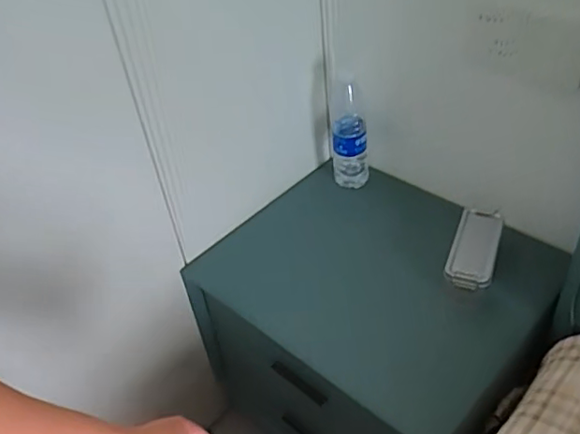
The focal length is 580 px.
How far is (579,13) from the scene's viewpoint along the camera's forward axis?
2.317 feet

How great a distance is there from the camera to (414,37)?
2.744 feet

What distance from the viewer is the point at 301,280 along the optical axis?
89.2cm

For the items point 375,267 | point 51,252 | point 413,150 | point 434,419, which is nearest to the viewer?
point 434,419

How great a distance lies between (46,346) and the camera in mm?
777

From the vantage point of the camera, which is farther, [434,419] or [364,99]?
[364,99]

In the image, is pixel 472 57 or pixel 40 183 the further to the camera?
pixel 472 57

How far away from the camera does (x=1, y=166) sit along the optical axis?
693 mm

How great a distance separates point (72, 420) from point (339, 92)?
70.6 centimetres

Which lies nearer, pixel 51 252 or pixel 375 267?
pixel 51 252

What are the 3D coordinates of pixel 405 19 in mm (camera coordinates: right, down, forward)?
(166, -283, 827)

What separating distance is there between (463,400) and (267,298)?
12.29 inches

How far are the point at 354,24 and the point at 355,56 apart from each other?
5.1 cm

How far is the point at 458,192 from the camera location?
98.4 cm

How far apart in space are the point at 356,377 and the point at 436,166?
1.324 ft

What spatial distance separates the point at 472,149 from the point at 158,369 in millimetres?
622

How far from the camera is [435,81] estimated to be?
0.868 m

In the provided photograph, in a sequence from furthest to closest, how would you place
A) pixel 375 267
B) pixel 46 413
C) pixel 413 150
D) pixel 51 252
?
pixel 413 150 > pixel 375 267 > pixel 51 252 > pixel 46 413

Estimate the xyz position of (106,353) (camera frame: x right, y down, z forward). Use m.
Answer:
(-0.273, 0.202, 0.856)

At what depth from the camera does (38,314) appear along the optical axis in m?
0.768

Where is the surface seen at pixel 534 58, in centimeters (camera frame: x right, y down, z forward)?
(32.9, -21.3, 77.7)

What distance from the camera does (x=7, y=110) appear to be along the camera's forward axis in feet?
2.200

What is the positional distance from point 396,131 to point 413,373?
16.10 inches
